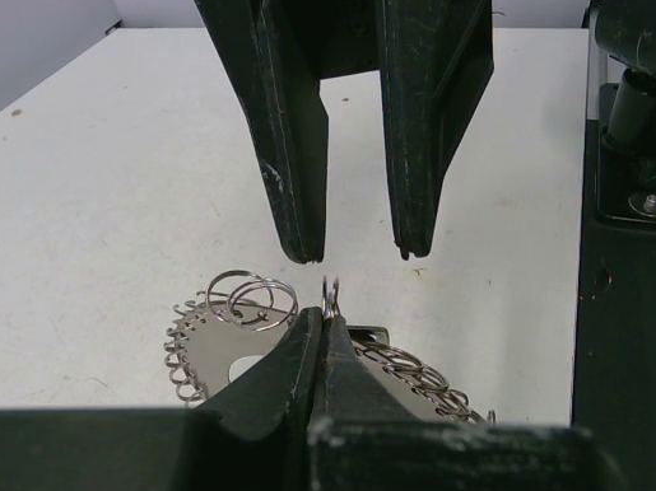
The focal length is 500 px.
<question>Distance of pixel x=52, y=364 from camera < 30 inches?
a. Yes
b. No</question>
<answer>a.</answer>
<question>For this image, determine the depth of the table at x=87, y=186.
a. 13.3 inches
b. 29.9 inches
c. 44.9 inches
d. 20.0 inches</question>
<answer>d.</answer>
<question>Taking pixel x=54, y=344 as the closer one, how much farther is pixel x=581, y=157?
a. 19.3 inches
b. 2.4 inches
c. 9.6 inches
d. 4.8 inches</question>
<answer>b.</answer>
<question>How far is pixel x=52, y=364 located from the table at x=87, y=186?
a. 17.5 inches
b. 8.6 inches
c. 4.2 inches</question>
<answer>b.</answer>
